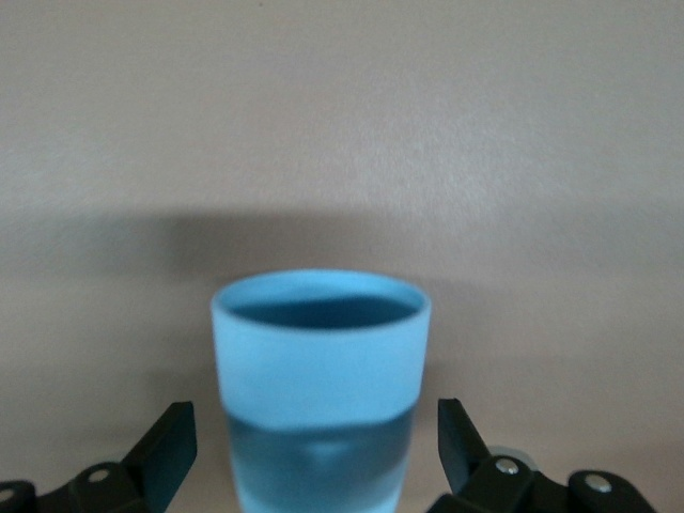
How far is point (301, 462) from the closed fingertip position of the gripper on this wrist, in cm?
3.1

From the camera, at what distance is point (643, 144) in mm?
174

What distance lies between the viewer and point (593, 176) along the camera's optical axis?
17.4 cm

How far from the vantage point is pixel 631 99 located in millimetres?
171

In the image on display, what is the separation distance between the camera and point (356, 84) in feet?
0.549

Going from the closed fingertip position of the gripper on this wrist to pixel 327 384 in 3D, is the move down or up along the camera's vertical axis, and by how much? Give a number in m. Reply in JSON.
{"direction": "up", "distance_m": 0.021}

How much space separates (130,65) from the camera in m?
0.164

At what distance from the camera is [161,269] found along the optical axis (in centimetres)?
17.3

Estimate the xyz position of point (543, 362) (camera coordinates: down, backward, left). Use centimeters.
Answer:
(4.7, -18.3, -8.9)

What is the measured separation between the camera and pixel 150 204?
17.0 cm

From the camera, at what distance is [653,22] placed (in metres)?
0.168

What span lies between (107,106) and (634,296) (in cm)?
23.7

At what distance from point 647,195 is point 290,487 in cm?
18.5

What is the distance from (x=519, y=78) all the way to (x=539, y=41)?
17mm

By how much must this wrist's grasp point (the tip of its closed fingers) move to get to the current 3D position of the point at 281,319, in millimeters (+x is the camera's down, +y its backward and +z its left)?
(-35, -3, 15)

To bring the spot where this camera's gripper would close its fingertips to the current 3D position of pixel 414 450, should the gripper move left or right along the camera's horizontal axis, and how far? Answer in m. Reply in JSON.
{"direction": "right", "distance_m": 0.042}

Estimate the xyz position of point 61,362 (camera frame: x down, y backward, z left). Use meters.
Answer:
(0.045, -0.176, 0.122)

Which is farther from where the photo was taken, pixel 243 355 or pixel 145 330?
pixel 145 330

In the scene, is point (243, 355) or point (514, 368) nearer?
point (243, 355)

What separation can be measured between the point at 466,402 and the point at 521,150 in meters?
0.112

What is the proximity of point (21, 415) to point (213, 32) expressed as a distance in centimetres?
18.2

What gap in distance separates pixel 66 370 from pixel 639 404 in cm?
25.5

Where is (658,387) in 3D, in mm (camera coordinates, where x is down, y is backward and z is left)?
(59, -186, -143)

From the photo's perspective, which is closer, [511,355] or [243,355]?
[243,355]

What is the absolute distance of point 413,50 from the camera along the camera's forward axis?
0.546 feet
